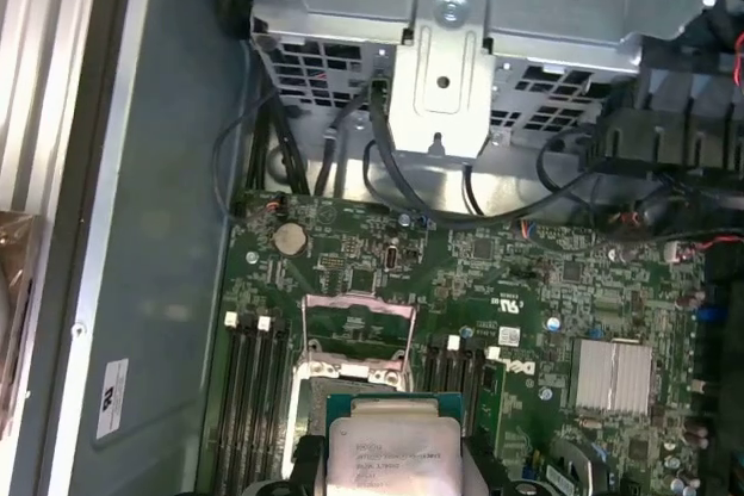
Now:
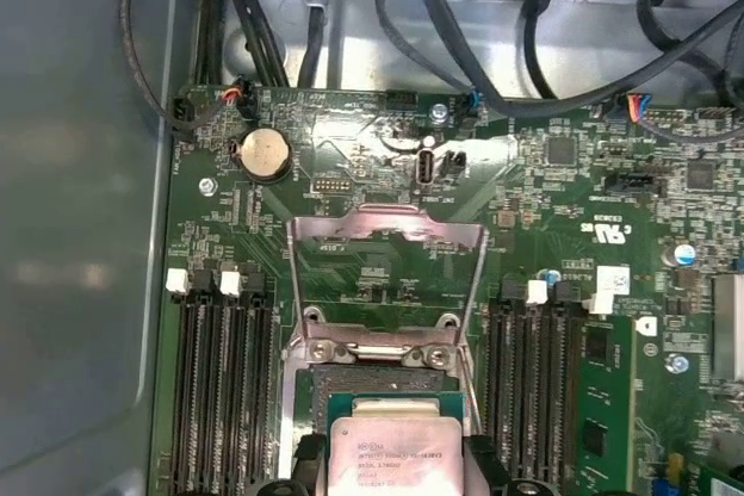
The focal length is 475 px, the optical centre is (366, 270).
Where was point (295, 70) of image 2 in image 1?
[313, 177]
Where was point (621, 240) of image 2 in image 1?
[516, 310]
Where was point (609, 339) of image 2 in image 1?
[494, 375]
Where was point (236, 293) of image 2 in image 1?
[267, 329]
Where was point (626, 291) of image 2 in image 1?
[516, 344]
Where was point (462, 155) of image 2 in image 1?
[415, 252]
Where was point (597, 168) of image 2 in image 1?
[505, 263]
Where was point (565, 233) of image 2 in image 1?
[480, 303]
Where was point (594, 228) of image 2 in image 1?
[499, 301]
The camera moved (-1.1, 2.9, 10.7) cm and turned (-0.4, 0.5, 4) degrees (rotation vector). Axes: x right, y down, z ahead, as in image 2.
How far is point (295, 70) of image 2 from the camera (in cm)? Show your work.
Match in image 1: (313, 177)
Lens distortion: small
Corrected for the turn = (313, 177) rotated by (0.4, -0.5, -4) degrees = (302, 178)
Disparity in y = 178 − 70 = 108 px
Pixels from centre = 178 − 270 = -92 px
Depth = (focal length × move down − pixels from centre × move ahead) ÷ disparity = (475 × 2.9 − (-92) × 10.7) ÷ 108 = (1377.5 − (-984.4)) ÷ 108 = 2361.9 ÷ 108 = 21.9 cm
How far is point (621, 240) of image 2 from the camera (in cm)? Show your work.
Match in image 1: (516, 310)
Lens distortion: small
Corrected for the turn = (516, 310) rotated by (0.4, -0.5, -4) degrees = (514, 296)
Disparity in x = 514 − 621 = -107 px
Pixels from centre = 514 − 366 = 148 px
Depth = (focal length × move right − pixels from centre × move ahead) ÷ disparity = (475 × (-1.1) − 148 × 10.7) ÷ (-107) = (-522.5 − 1583.6) ÷ (-107) = -2106.1 ÷ (-107) = 19.7 cm
